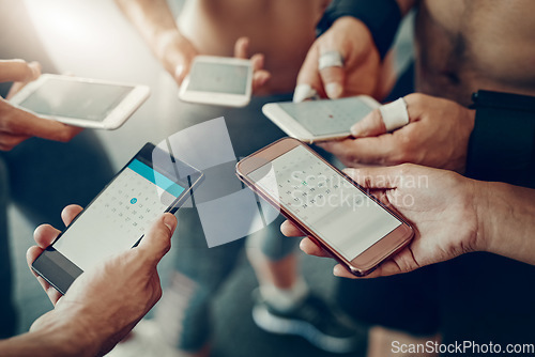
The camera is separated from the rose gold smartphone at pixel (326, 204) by 34.6 cm.
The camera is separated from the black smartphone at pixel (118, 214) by 34.0 cm.
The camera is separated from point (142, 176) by 35.3 cm.
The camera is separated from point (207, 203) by 36.9 cm.
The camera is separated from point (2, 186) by 36.6 cm.
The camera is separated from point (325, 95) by 43.2 cm.
